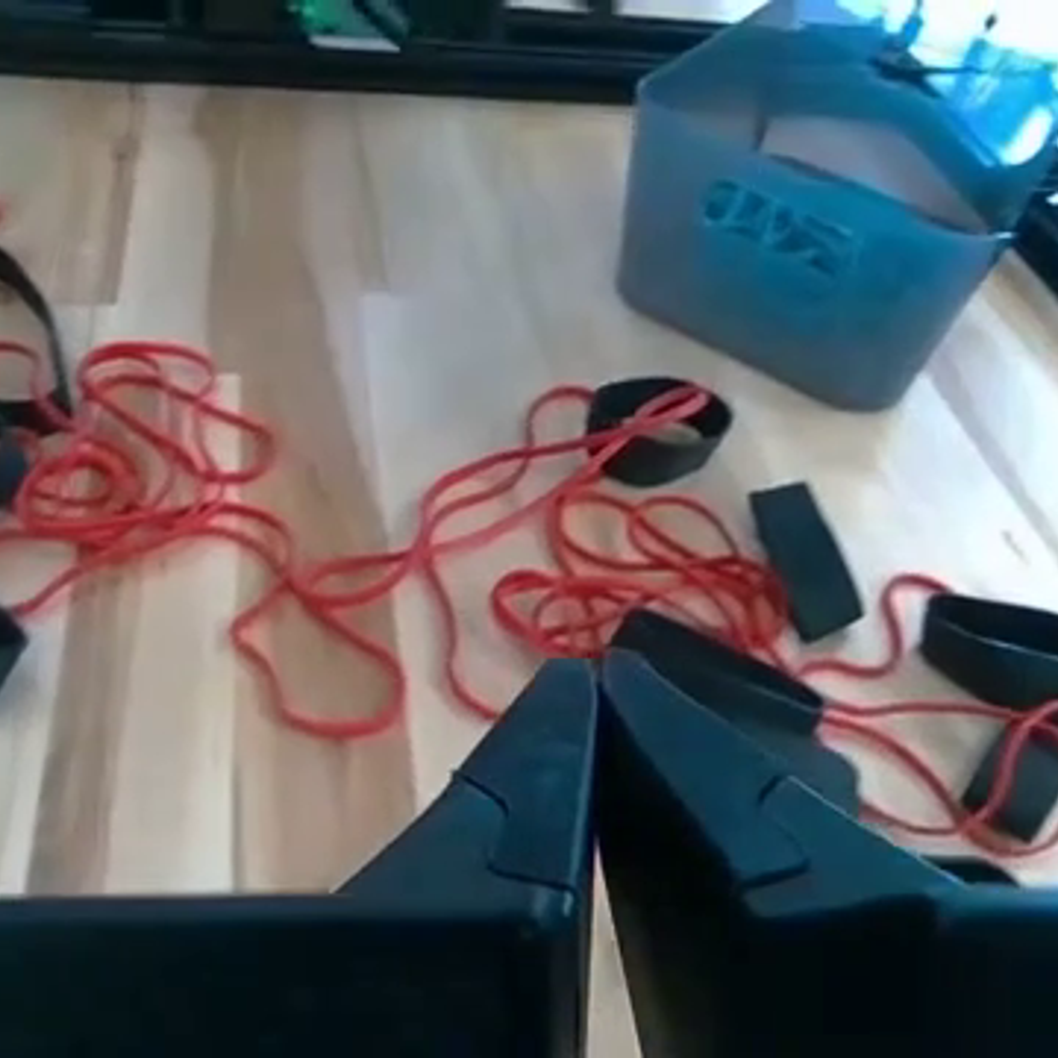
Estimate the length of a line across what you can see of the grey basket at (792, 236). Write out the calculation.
Actual size ≈ 14.0 cm
Edge pixels: (643, 87), (994, 259)
Size in the image = √((994 − 643)² + (259 − 87)²) = 391 px
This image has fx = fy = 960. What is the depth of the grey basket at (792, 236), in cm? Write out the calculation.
Depth = focal length × actual size ÷ size in the image = 960 × 14.0 ÷ 391 = 34.4 cm
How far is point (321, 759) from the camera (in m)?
0.237
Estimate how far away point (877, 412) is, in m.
0.362
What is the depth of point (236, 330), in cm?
34.3
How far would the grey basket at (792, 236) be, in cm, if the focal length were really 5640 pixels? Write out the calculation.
Depth = focal length × actual size ÷ size in the image = 5640 × 14.0 ÷ 391 = 201.9 cm
